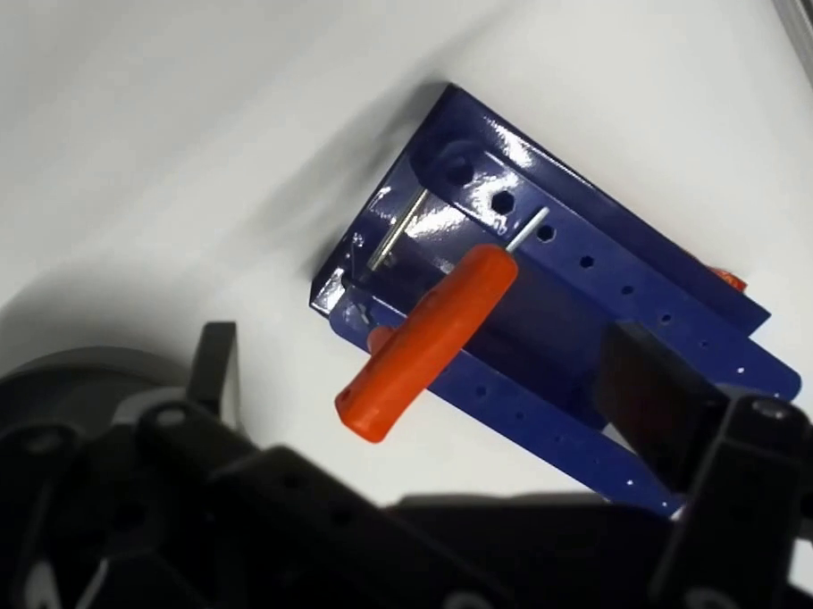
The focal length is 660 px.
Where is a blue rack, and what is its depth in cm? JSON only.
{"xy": [606, 273], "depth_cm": 28.4}
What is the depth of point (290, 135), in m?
0.345
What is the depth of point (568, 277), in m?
0.285
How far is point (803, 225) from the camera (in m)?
0.349
